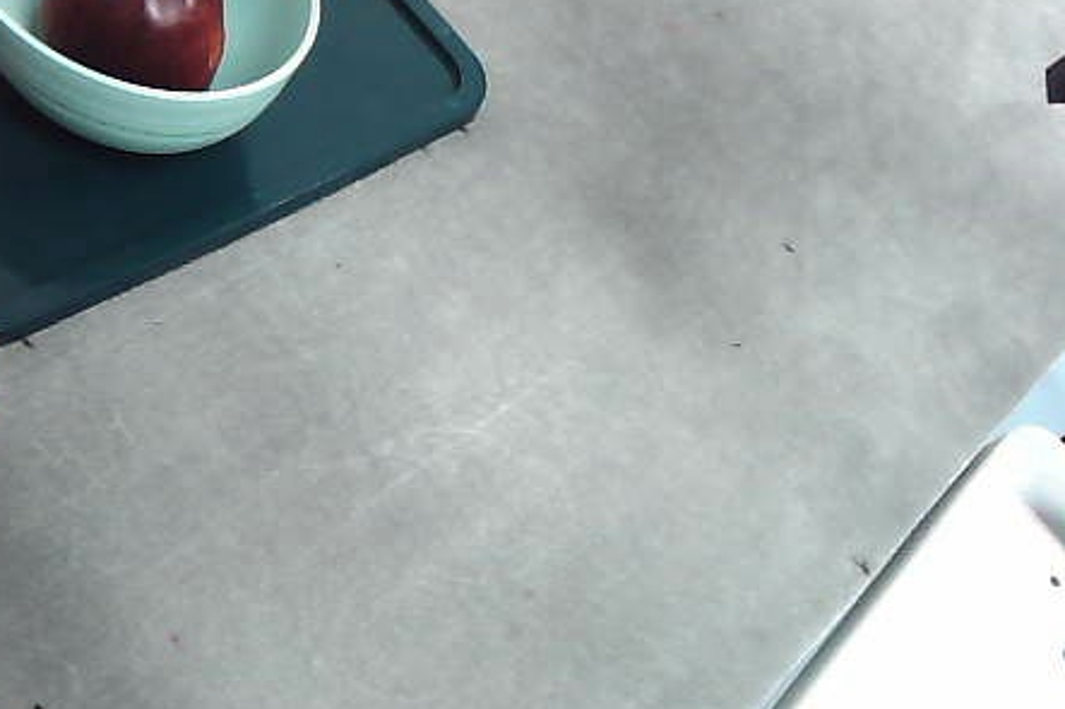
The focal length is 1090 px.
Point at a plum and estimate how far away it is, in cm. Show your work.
Position in the image: (133, 6)
Edge pixels: (42, 10), (224, 10)
Apparent size = 224 - 42 = 182 px
Real size ≈ 6.0 cm
Depth = focal length × real size / apparent size = 1090 × 6.0 / 182 = 35.9 cm
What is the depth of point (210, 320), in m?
0.383
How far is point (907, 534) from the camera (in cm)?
46.9
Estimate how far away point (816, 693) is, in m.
0.412
